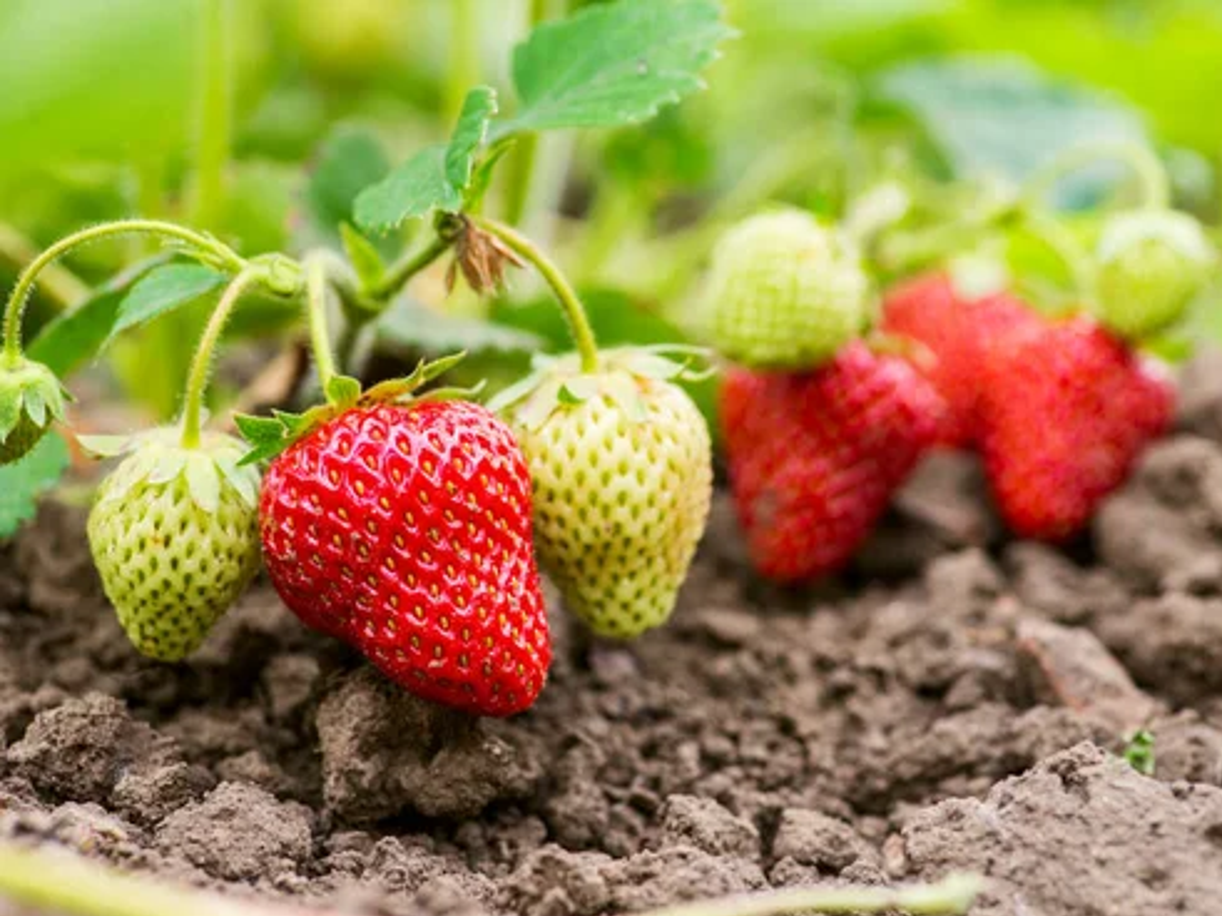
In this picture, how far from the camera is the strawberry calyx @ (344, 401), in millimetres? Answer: 328
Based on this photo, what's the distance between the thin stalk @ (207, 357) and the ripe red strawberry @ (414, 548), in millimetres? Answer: 33
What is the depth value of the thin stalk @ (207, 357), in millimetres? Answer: 329
